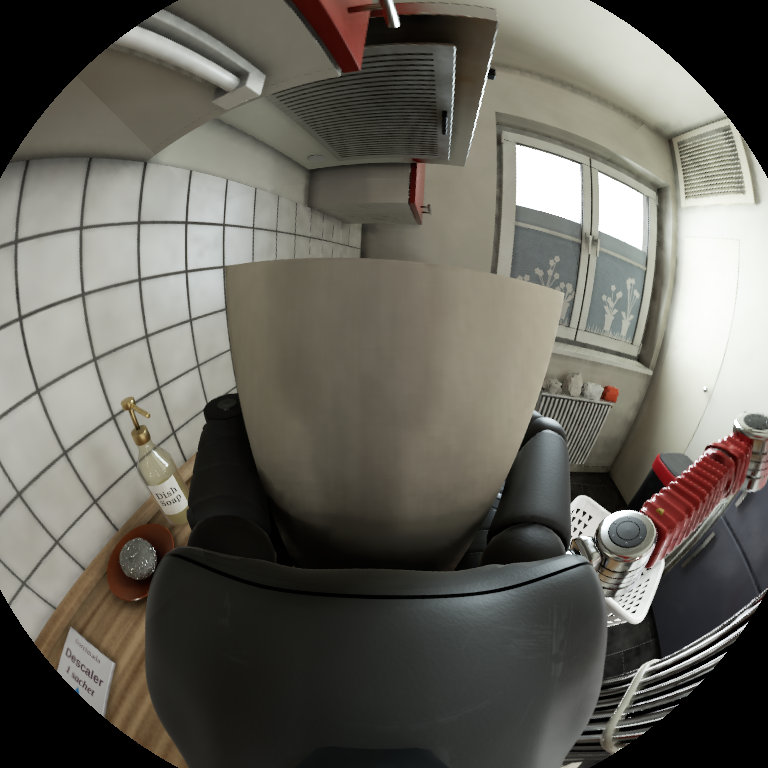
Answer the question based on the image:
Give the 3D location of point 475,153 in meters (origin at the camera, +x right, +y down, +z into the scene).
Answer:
(0.503, -1.266, 0.986)

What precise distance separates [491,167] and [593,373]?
4.626 ft

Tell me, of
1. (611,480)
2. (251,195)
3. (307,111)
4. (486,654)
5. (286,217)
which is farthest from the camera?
(611,480)

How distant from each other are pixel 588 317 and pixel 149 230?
6.735ft

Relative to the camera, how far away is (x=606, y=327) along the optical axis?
1.32 metres

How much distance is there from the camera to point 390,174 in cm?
62.5

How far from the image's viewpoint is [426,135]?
40.0cm

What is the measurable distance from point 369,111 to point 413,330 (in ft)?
1.96

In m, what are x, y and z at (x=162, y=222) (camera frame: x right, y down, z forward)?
(-0.363, -0.265, 0.261)

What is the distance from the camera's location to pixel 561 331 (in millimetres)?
1402

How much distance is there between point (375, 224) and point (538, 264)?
1002mm

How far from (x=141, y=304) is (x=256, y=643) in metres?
0.47

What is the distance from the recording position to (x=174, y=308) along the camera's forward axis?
0.34 m

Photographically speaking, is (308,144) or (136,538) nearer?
(136,538)

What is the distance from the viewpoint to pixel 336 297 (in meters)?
0.03

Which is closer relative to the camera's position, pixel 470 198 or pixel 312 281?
pixel 312 281

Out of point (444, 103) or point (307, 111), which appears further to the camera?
point (307, 111)

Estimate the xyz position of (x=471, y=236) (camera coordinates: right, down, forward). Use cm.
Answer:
(47.2, -79.5, 120.8)

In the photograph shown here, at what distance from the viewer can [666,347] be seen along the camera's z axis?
1.06 meters

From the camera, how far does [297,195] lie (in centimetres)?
63.6

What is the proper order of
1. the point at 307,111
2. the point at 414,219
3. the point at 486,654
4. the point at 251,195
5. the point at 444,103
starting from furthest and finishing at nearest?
1. the point at 414,219
2. the point at 251,195
3. the point at 307,111
4. the point at 444,103
5. the point at 486,654

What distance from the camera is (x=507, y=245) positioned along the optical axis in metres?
1.27

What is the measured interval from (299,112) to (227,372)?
58.3 cm
